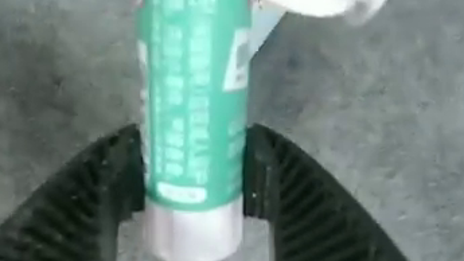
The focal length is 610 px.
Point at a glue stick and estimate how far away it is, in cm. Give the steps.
Location: (198, 7)
Edges: (140, 21), (250, 23)
Size in pixels = sqrt((250 - 140)**2 + (23 - 21)**2) = 110 px
Physical size ~ 2.1 cm
Distance from the camera = focal length * physical size / size in pixels = 610 * 2.1 / 110 = 11.6 cm
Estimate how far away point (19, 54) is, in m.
0.27
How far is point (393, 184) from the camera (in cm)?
28.6
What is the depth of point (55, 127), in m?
0.27
